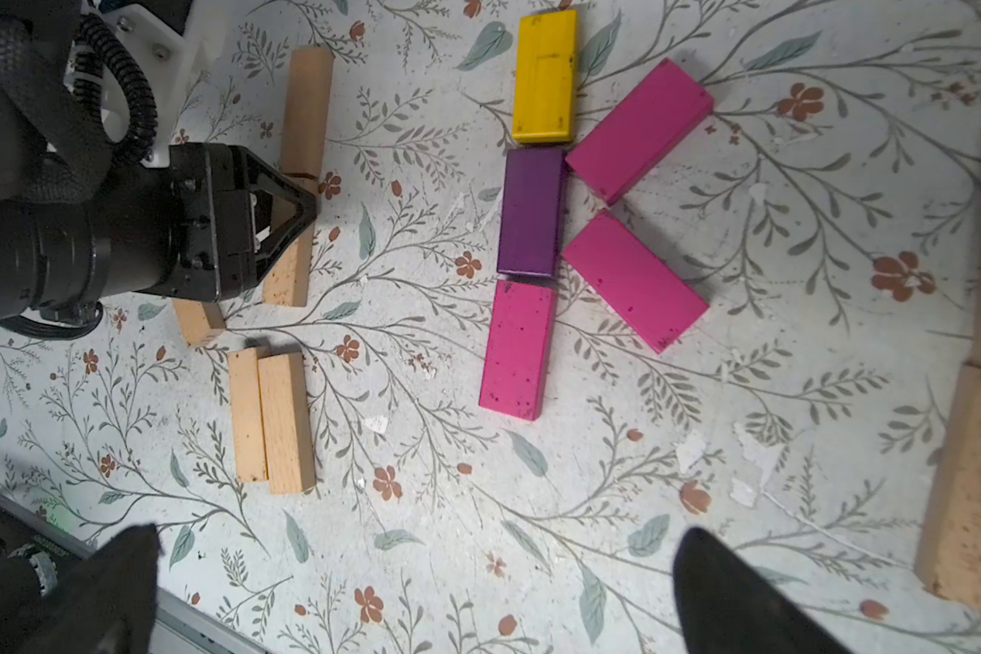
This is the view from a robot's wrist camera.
In 3D, how far are the fingertips from the magenta block at pixel 667,104 (centimeters)? Answer in a sentence.
Answer: I'd put it at 21.4 cm.
How far are you from the yellow block at pixel 548,32? Measure from the fingertips. In centimeters, please. Answer in a sentence.
Answer: That's about 23.8 cm.
How much more must the gripper move forward for its fingers to be level with the purple bar at pixel 532,165 (centimeters)? Tell me briefly.
Answer: Looks like 19.0 cm.
In which direction and by how much should the end effector translate sideways to align with the purple bar at pixel 532,165 (centimeters)? Tell me briefly.
Answer: Should be 5.4 cm to the right.
